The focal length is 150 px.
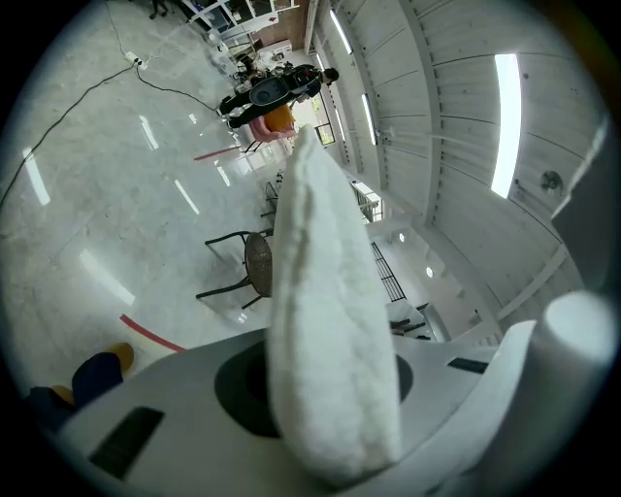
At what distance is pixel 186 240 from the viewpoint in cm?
71.4

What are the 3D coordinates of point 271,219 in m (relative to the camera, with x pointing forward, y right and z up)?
(2.200, -0.581, 0.409)

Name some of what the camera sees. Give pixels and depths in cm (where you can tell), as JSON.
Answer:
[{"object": "shiny grey floor", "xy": [86, 194]}, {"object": "long light", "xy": [505, 122]}, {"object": "dark chair", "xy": [254, 268], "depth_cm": 72.9}, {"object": "white cushion", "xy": [331, 321]}]

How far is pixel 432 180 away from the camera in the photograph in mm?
1697

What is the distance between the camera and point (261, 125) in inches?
62.89

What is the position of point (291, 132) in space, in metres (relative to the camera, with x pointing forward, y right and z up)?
(2.091, -0.291, 1.916)

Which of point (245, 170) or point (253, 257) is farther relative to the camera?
point (245, 170)

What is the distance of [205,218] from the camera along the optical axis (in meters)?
0.903

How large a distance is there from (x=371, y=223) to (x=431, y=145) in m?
1.697

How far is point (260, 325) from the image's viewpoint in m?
1.163

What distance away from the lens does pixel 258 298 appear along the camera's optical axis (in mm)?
987

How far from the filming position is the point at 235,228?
124.0 cm

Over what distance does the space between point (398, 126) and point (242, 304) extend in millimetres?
3648

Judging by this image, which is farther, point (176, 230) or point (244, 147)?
point (244, 147)

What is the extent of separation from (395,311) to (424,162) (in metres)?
3.592

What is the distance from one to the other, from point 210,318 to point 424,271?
26.925 feet

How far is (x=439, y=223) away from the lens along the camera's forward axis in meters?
2.043

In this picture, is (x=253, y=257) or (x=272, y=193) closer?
(x=253, y=257)
